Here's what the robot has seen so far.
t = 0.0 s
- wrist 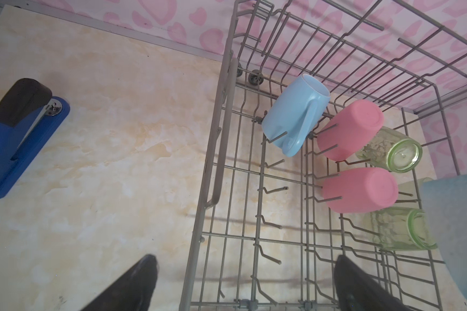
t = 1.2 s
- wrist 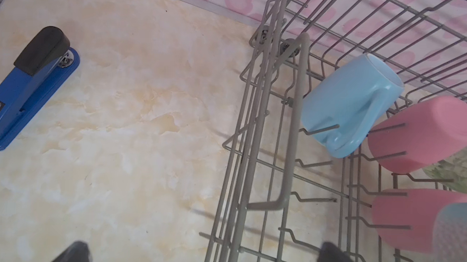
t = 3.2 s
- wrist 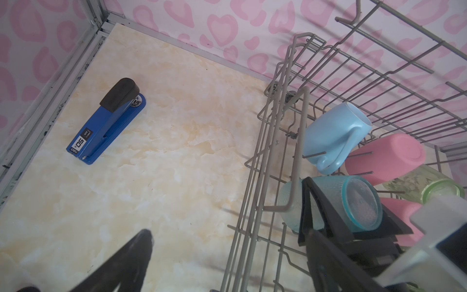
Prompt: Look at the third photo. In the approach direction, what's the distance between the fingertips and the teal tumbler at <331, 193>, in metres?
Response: 0.093 m.

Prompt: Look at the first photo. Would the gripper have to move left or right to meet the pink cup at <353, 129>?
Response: Right.

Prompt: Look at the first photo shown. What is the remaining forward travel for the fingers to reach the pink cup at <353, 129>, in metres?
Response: 0.232 m.

